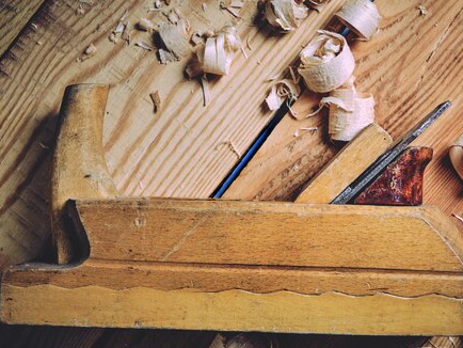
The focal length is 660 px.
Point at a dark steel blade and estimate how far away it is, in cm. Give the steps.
Pixel: (387, 157)
Edges: (331, 203), (449, 100)
Apparent size = √((449 - 331)² + (203 - 100)²) = 157 px
Physical size ≈ 7.9 cm
Depth = focal length × physical size / apparent size = 660 × 7.9 / 157 = 33.2 cm
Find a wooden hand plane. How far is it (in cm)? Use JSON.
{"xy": [244, 251], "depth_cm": 31.8}
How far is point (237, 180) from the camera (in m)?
0.373
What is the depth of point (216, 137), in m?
0.373
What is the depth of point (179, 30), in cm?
36.8
